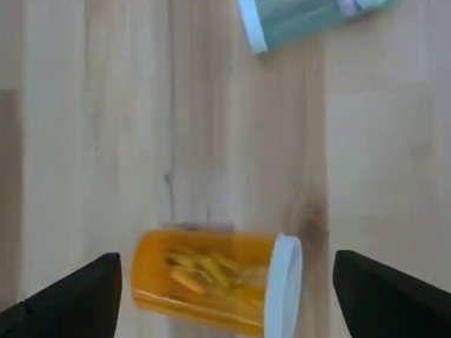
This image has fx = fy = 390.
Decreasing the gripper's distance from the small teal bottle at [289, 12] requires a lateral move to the right.
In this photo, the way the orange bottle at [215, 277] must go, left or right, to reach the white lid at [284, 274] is right.
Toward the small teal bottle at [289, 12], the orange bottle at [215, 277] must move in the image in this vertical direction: up.
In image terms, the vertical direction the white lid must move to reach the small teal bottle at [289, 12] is up.
